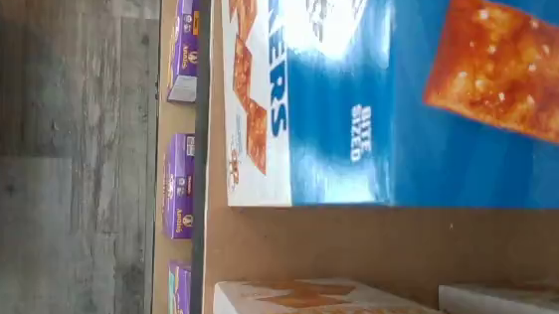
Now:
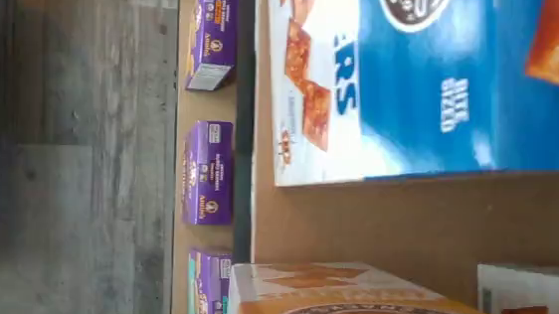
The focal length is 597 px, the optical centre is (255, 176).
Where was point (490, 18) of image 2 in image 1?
[390, 42]
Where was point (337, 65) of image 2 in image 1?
[272, 84]
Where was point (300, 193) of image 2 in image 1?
[255, 213]
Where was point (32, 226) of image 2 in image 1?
[10, 239]
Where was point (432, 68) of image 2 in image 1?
[343, 92]
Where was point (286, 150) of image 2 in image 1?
[235, 169]
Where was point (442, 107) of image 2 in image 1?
[351, 135]
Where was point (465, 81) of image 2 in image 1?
[368, 109]
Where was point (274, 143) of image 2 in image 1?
[226, 161]
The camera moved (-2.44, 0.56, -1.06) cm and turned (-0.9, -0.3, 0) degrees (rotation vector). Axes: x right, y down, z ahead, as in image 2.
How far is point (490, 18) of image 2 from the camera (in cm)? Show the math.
In image 1: (390, 42)
Lens distortion: small
Without the rotation = (390, 42) rotated by (0.9, 0.3, 0) degrees = (394, 32)
Shift in x = 394 − 490 = -96 px
Pixels from centre = 394 − 255 = 139 px
Depth = (focal length × move right − pixels from centre × move ahead) / shift = (597 × (-2.44) − 139 × (-1.06)) / (-96) = (-1456.68 − (-147.34)) / (-96) = -1309.34 / (-96) = 13.6 cm
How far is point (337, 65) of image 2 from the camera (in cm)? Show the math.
In image 1: (272, 84)
Lens distortion: small
Without the rotation = (272, 84) rotated by (0.9, 0.3, 0) degrees = (275, 74)
Shift in x = 275 − 337 = -62 px
Pixels from centre = 275 − 255 = 20 px
Depth = (focal length × move right − pixels from centre × move ahead) / shift = (597 × (-2.44) − 20 × (-1.06)) / (-62) = (-1456.68 − (-21.2)) / (-62) = -1435.48 / (-62) = 23.2 cm
